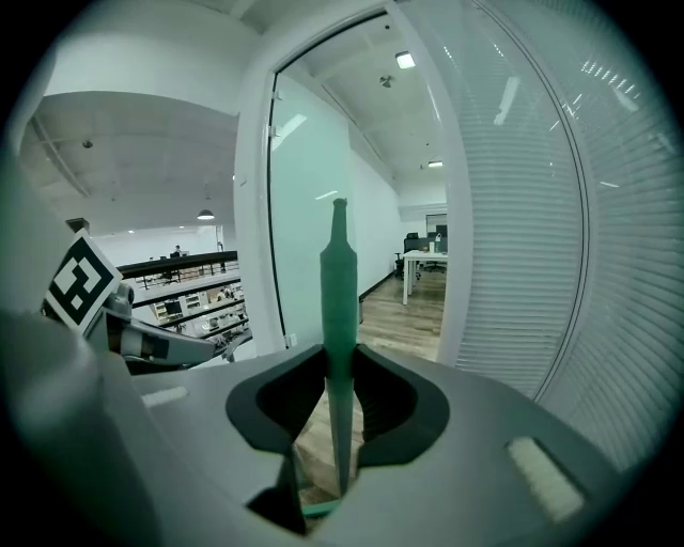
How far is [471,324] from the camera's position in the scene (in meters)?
0.428

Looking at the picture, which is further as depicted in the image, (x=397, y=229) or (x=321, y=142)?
(x=397, y=229)

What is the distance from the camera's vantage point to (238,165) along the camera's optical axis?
3.048ft

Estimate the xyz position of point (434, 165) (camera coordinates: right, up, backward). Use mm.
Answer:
(2323, 2639, -3441)

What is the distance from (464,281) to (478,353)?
27.3 centimetres

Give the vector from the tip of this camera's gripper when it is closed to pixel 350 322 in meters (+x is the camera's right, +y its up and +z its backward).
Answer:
(0.011, 0.020, 0.013)

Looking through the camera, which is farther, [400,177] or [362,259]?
[400,177]

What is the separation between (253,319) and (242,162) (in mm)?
1135

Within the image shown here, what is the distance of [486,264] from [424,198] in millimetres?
4962

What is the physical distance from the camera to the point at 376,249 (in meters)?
3.341

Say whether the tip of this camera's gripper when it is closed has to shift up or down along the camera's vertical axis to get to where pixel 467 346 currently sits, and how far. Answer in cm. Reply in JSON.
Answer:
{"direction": "down", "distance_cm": 21.6}

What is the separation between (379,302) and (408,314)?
574 millimetres

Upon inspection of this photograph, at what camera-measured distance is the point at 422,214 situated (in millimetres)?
4651

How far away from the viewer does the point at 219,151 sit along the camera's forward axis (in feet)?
8.156

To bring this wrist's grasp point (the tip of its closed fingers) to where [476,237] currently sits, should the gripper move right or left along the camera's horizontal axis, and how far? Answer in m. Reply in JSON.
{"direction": "right", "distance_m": 0.392}

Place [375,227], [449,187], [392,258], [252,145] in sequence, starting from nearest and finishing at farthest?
1. [449,187]
2. [252,145]
3. [375,227]
4. [392,258]

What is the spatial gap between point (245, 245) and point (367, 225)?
7.735 feet

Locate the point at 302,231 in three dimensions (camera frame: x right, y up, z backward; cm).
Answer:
(-28.4, 25.2, -108.8)

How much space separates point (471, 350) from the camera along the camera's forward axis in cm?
43.1

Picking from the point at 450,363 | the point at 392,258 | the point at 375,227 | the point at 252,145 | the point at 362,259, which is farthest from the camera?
the point at 392,258

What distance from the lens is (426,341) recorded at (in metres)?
1.424

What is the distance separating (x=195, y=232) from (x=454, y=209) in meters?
5.826

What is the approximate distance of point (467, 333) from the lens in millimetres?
436

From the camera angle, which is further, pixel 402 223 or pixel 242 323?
pixel 402 223

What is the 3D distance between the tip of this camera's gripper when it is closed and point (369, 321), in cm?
197.7

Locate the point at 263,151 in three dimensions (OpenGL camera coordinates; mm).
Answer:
(-493, 713, -805)

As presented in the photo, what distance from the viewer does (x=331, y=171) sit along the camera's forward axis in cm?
129.1
